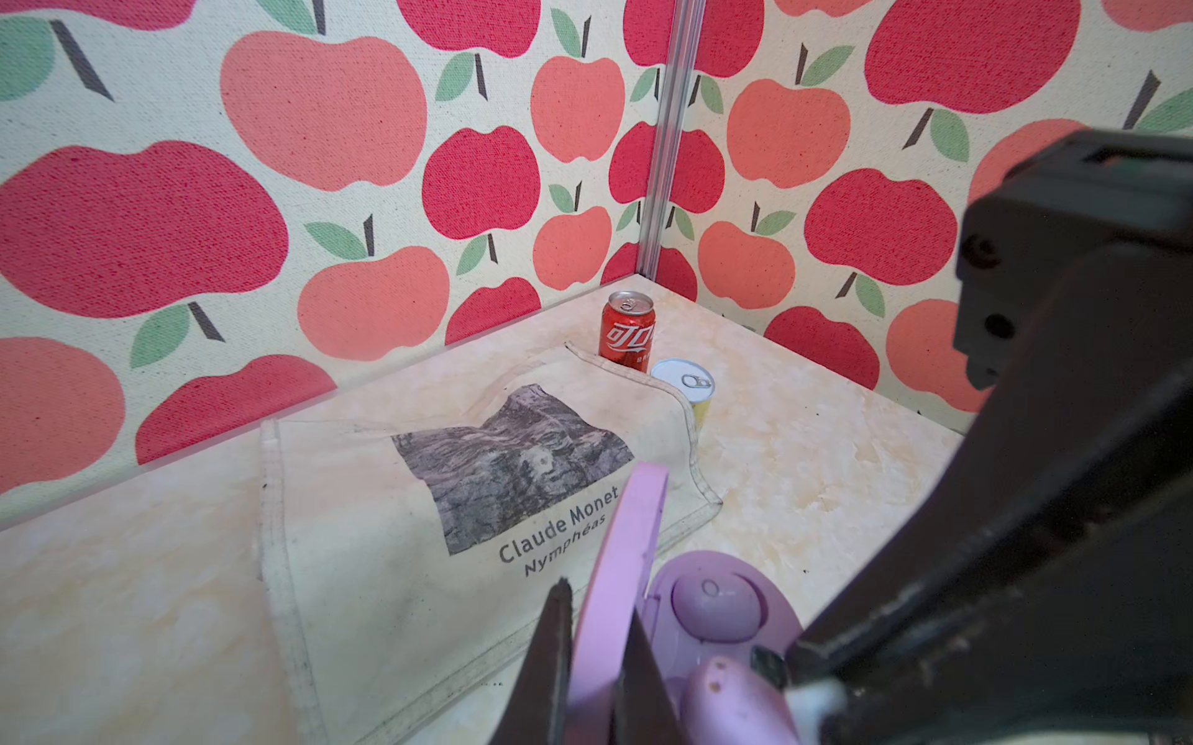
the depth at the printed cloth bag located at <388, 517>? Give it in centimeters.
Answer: From the lens, the printed cloth bag located at <388, 517> is about 27.3 centimeters away.
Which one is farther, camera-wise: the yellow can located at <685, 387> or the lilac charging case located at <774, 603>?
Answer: Between the yellow can located at <685, 387> and the lilac charging case located at <774, 603>, the object deeper in the scene is the yellow can.
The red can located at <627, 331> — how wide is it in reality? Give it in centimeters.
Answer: To grasp the red can located at <627, 331>, the gripper must open about 6.3 centimeters.
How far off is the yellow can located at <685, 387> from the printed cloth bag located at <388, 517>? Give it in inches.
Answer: The yellow can located at <685, 387> lies at a distance from the printed cloth bag located at <388, 517> of about 12.4 inches.
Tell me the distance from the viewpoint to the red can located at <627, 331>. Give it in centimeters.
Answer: Measured from the camera, the red can located at <627, 331> is 48.4 centimeters away.
